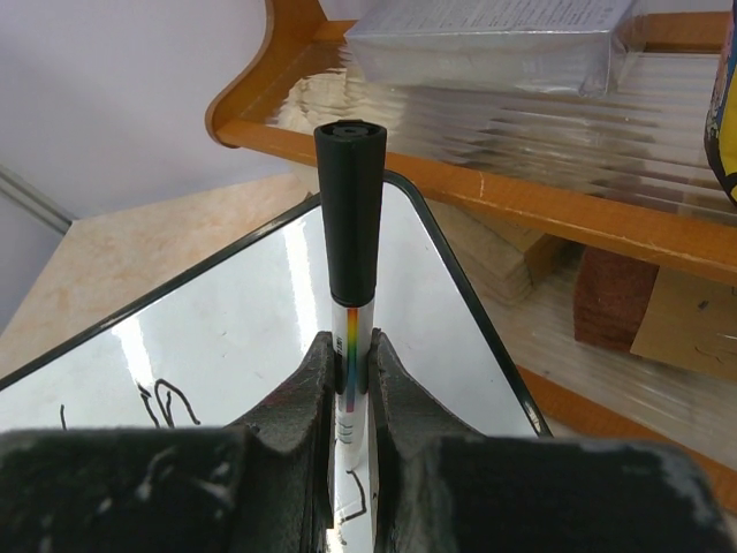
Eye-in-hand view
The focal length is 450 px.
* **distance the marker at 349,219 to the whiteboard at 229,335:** 153 mm
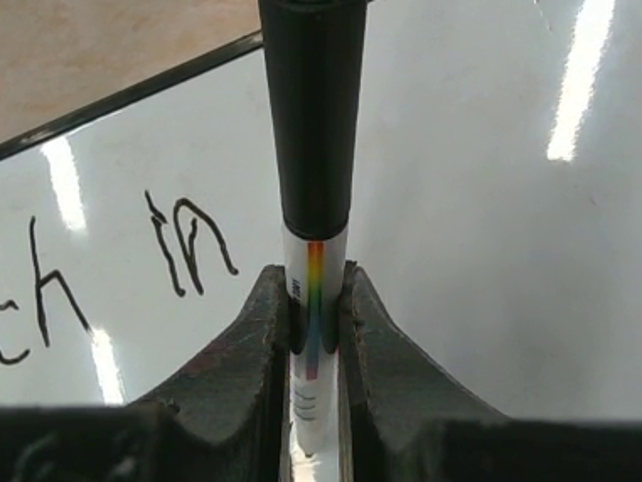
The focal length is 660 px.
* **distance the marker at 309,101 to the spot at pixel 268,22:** 12 mm
